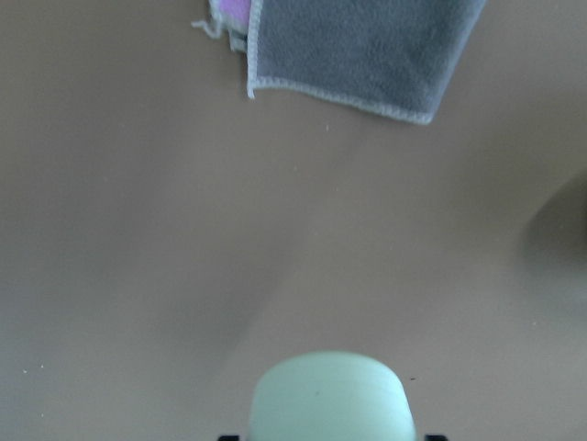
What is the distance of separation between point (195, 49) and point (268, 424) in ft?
0.625

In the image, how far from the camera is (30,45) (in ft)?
0.769

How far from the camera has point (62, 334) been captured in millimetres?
339

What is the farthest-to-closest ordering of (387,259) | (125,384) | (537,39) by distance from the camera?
(125,384)
(387,259)
(537,39)

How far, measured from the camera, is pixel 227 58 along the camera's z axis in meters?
0.234

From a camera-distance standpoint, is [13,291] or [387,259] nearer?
[387,259]

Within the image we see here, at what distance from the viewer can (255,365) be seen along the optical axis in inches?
13.64

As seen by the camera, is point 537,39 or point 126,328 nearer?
point 537,39

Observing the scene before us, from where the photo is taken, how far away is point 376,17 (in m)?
0.213

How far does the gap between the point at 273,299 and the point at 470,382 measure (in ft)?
0.584

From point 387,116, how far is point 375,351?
186 millimetres

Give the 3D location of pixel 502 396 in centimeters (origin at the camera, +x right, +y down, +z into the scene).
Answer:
(17.2, 14.7, 35.1)

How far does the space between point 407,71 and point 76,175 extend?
8.30 inches

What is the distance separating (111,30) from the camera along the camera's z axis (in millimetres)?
229

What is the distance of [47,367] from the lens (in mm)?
358

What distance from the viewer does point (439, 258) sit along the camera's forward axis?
0.289 m

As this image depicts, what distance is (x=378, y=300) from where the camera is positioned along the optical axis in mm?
309

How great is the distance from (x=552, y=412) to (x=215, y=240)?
317 millimetres

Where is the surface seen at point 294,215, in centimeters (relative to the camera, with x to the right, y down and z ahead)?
(0.0, -0.2, 27.9)

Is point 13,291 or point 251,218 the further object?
point 13,291

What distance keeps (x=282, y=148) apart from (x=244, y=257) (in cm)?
8.5

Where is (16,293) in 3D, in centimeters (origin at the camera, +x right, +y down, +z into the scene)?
(-21.2, 5.6, 32.1)

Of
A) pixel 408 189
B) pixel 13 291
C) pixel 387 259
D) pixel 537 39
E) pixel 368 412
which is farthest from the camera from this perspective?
pixel 13 291
